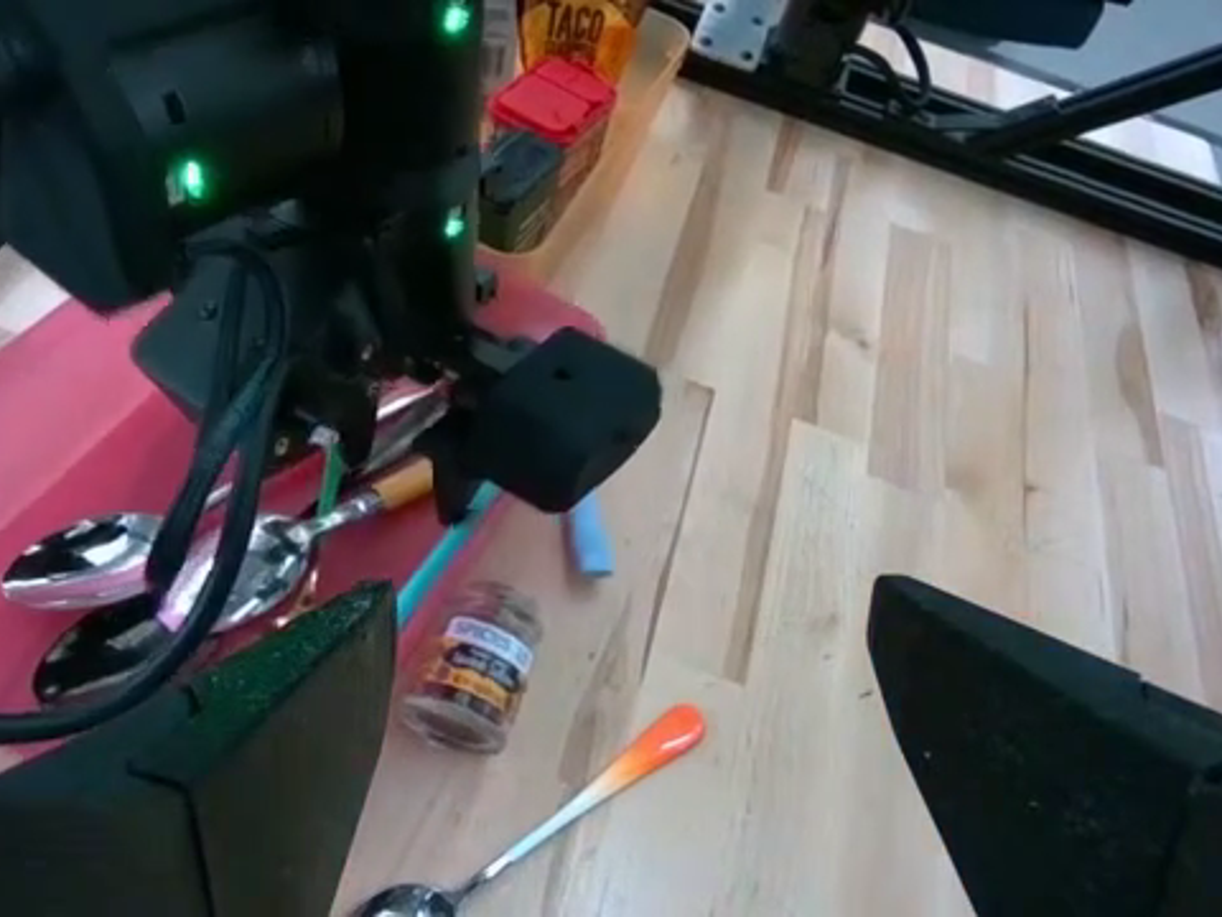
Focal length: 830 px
Counting sideways only, which of the spoon near (670,737) or the small jar near (462,704) sits farther from the left side of the frame?
Answer:
the spoon
If something is placed just left of the spoon near (670,737) in the picture, is it on the side of the spoon near (670,737) that faces the small jar near (462,704)?
Answer:
yes
